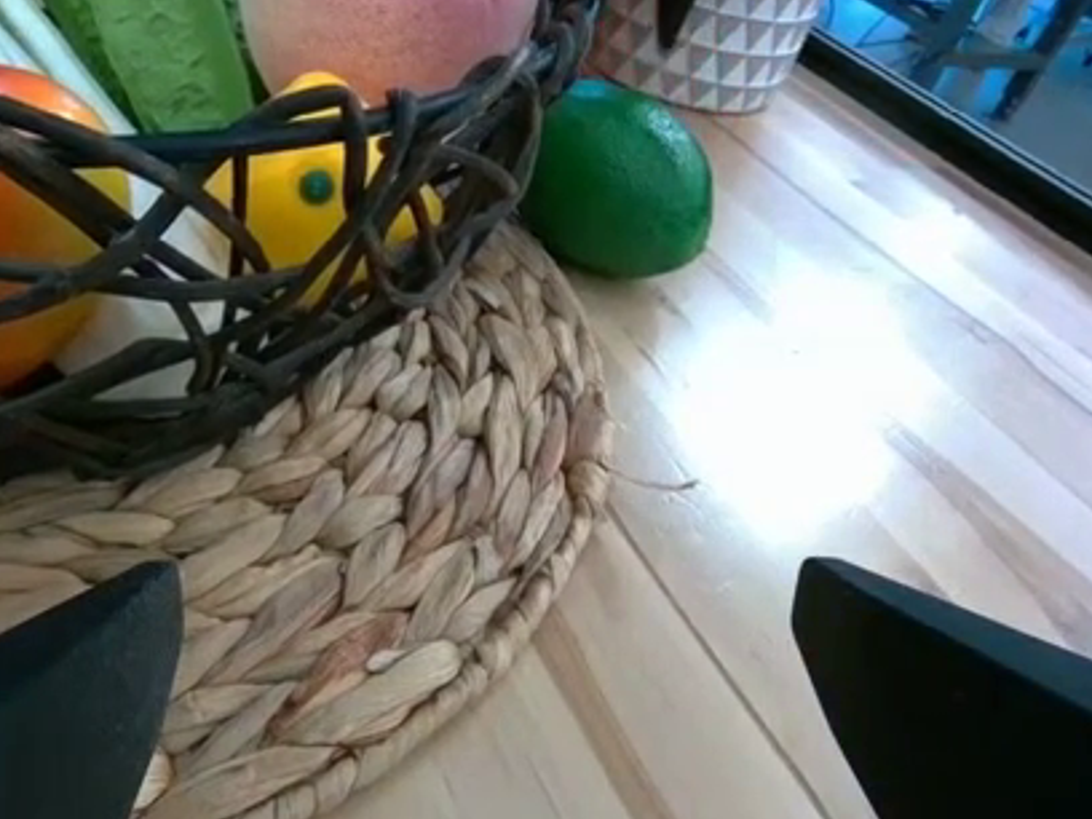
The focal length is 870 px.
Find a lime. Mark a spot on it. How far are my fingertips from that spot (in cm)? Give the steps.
Where the fingertips would meet: at (517, 617), depth ~ 10.9 cm
Lime: at (622, 188), depth ~ 30.1 cm
Ahead = object depth - fingertip depth = 30.1 - 10.9 = 19.2 cm
Right of the fingertips ~ 5.5 cm
Down from the fingertips ~ -11.5 cm
Straight-line distance = sqrt(ahead**2 + right**2 + down**2) = sqrt(19.2**2 + 5.5**2 + (-11.5)**2) = 23.0 cm
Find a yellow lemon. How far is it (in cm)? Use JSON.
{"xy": [293, 215], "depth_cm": 15.4}
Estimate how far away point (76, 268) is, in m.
0.118
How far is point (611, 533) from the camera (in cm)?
24.4
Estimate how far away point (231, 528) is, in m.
0.201
